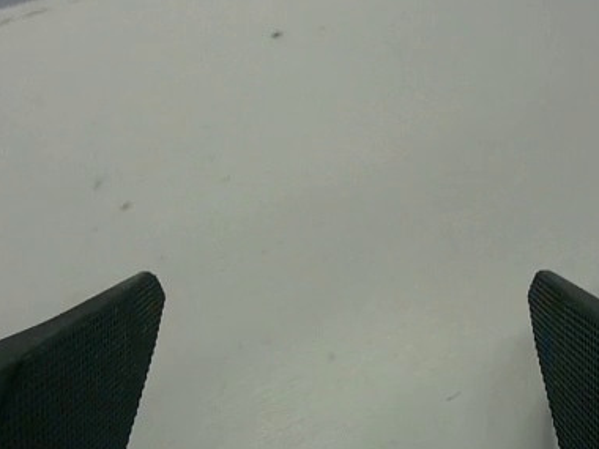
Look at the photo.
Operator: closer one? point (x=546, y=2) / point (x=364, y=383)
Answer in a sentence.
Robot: From the camera's viewpoint, the closer of point (x=546, y=2) and point (x=364, y=383) is point (x=364, y=383).
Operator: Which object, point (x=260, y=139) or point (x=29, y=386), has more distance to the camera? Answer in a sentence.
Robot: Of point (x=260, y=139) and point (x=29, y=386), the camera is farther from point (x=260, y=139).
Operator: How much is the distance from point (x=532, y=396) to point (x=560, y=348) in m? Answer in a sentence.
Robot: distance from point (x=532, y=396) to point (x=560, y=348) is roughly 0.294 metres
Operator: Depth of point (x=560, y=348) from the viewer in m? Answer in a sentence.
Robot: The camera depth at point (x=560, y=348) is 0.123 metres.
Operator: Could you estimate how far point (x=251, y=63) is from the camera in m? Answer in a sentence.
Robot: Seen from the camera, point (x=251, y=63) lies at a depth of 0.497 metres.
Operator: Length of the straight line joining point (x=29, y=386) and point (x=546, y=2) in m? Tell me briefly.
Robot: Straight-line distance, point (x=29, y=386) to point (x=546, y=2): 0.570 metres.
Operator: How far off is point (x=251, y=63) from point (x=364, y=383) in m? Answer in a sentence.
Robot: Point (x=251, y=63) lies at a distance from point (x=364, y=383) of about 0.266 metres.
